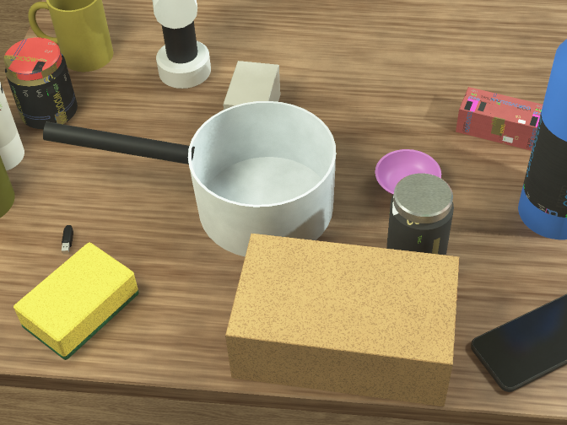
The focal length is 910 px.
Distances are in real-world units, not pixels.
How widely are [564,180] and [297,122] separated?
1.051 feet

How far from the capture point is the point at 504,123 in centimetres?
114.6

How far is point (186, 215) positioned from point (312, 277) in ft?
0.768

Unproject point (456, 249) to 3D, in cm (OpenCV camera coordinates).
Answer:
(20.1, 4.3, 106.3)

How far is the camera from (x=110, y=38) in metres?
1.298

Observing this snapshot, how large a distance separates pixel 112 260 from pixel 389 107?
43.8 cm

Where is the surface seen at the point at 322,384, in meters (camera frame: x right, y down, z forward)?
(0.040, 0.178, 0.938)

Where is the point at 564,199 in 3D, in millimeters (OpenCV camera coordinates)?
(313, -15, 1015)

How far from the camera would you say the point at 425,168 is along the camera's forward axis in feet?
3.726

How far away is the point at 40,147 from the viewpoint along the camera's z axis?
1197 mm

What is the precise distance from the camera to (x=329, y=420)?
1857 mm

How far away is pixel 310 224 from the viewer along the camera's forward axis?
104.6 centimetres

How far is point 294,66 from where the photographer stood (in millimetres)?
1286

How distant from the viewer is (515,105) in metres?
1.157

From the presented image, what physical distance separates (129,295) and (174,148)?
0.175 m

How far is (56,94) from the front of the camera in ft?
3.863

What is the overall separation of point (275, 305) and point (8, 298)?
32.7cm
